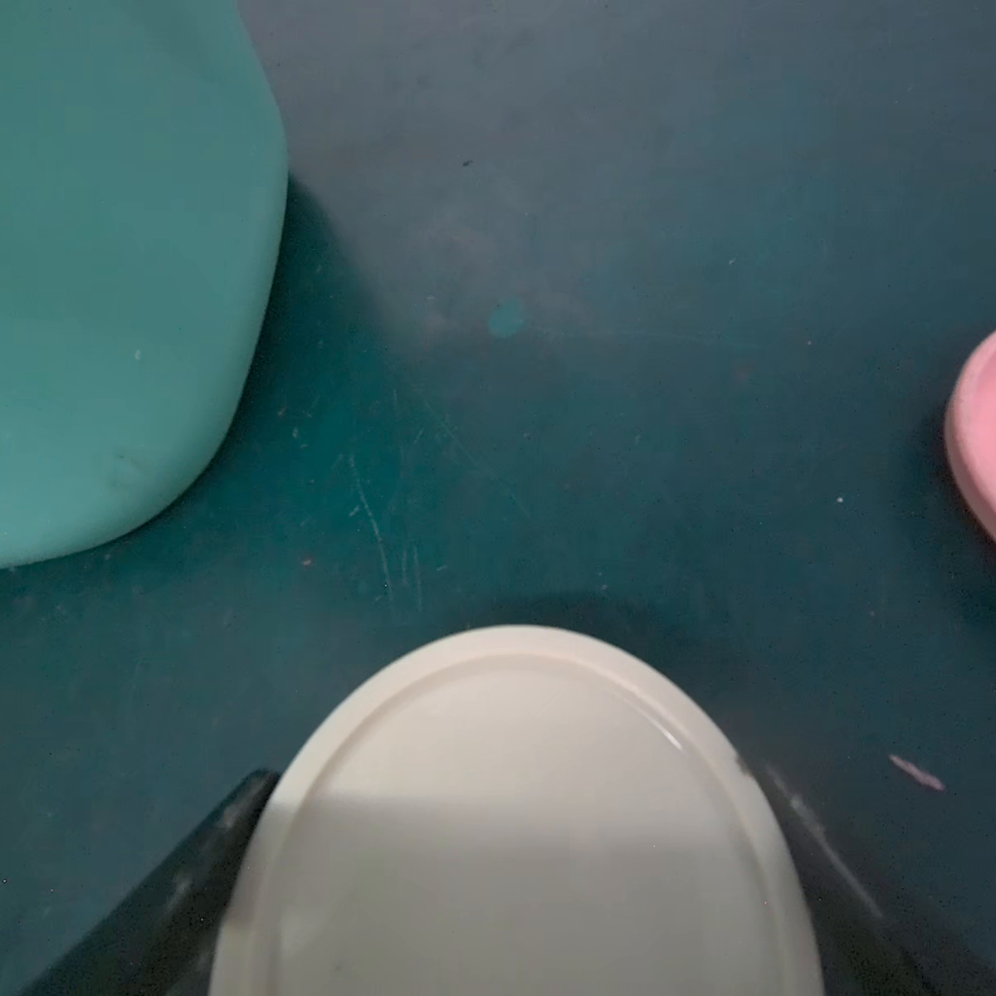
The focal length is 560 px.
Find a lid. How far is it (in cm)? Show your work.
Location: (519, 827)
Opposite edges: (265, 811), (770, 811)
Span in the image = 770 − 265 = 505 px
Actual span ≈ 7.2 cm
Depth = focal length × actual span ÷ span in the image = 560 × 7.2 ÷ 505 = 8.0 cm
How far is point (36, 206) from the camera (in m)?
0.10
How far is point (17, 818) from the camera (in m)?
0.12
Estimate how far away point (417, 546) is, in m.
0.14
